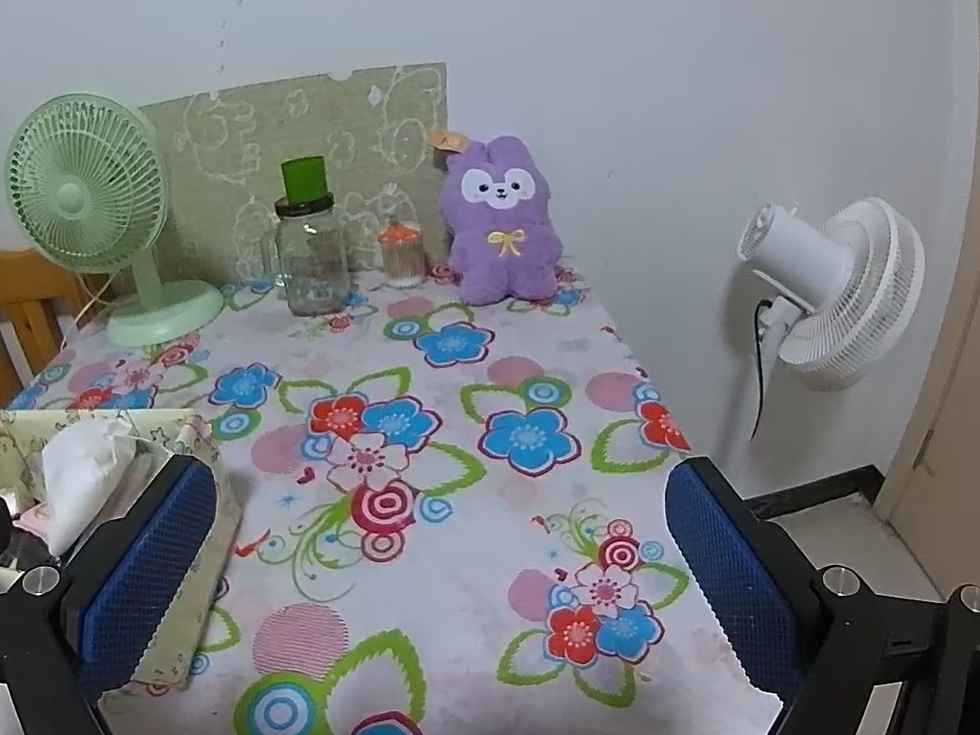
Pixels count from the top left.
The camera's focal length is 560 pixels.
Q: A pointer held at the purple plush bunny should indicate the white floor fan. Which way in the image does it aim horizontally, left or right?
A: right
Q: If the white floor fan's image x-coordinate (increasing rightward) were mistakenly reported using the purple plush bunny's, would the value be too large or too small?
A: too small
